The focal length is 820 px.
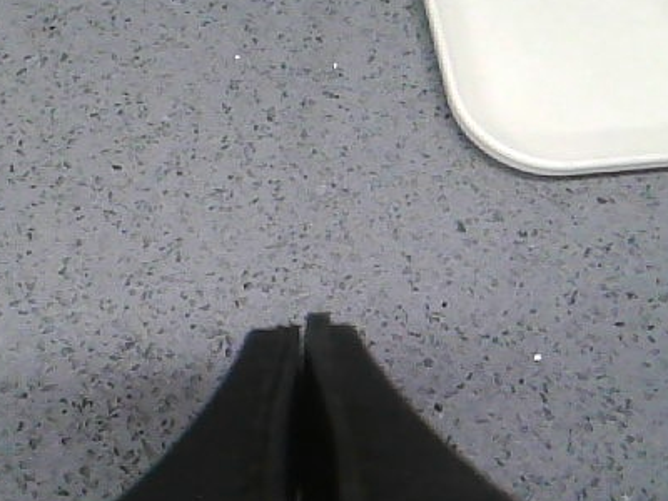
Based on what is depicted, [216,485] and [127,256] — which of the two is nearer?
[216,485]

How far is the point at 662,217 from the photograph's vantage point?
0.903ft

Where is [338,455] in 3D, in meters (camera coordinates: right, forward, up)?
(0.000, 0.085, -0.021)

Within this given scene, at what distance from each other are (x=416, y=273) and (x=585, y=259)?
0.180ft

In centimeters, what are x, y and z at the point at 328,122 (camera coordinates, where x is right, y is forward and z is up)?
(-0.2, 27.7, 4.4)

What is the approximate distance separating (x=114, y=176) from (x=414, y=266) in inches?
3.96

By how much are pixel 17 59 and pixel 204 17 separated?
0.218ft

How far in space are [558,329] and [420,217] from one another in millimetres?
54

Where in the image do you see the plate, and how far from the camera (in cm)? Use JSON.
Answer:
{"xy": [550, 29], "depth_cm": 30.1}

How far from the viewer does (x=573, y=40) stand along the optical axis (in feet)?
0.98

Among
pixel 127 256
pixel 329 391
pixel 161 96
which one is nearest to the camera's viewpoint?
pixel 329 391

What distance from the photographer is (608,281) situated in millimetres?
264

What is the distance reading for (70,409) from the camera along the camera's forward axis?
0.761ft

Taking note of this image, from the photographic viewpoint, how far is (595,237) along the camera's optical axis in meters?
0.27

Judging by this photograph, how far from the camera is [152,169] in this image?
0.864 ft

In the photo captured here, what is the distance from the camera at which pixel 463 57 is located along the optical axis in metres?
0.29

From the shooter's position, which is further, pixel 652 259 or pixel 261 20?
pixel 261 20

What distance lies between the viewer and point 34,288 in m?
0.24
